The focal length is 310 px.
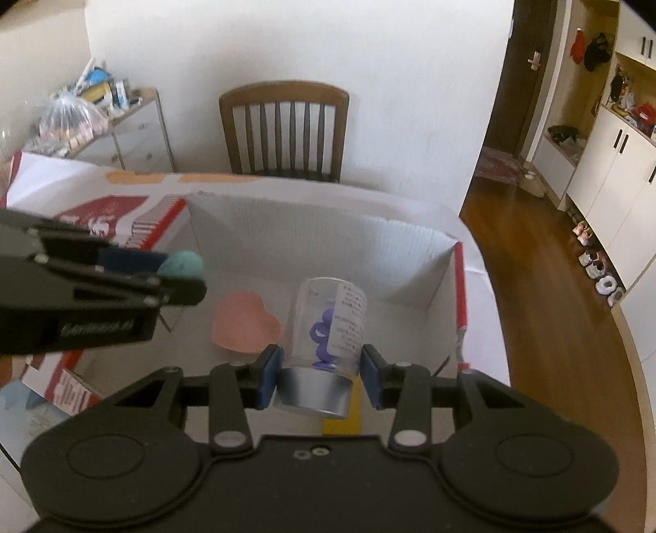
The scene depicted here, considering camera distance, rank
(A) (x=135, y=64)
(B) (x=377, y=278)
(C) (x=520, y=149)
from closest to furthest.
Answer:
(B) (x=377, y=278), (A) (x=135, y=64), (C) (x=520, y=149)

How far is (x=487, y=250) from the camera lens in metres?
1.51

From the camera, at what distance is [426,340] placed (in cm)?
29.1

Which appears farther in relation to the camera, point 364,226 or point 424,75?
point 424,75

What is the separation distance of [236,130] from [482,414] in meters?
1.15

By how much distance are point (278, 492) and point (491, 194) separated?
7.609 feet

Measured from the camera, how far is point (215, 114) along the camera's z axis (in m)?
1.01

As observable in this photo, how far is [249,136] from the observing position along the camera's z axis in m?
1.02

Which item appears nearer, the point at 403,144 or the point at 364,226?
the point at 364,226

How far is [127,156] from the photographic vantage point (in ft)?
2.82

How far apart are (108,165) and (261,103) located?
56.6cm

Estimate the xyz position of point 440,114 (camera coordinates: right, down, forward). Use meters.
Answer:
(0.424, -0.592, 0.916)

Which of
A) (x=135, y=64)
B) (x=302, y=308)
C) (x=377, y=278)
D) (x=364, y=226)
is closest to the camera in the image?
(x=302, y=308)

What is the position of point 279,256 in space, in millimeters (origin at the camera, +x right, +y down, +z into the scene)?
(-44, -26, 320)

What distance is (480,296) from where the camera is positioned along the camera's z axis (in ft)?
1.12

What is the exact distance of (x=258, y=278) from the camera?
35.0 cm

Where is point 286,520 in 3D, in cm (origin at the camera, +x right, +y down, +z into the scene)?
(-0.5, 3.7, 3.6)

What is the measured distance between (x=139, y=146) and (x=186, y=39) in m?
0.45

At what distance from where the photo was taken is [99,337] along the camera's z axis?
9.0cm

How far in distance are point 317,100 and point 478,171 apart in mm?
1701

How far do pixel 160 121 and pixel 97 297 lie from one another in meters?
1.26

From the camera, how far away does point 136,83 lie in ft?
2.92
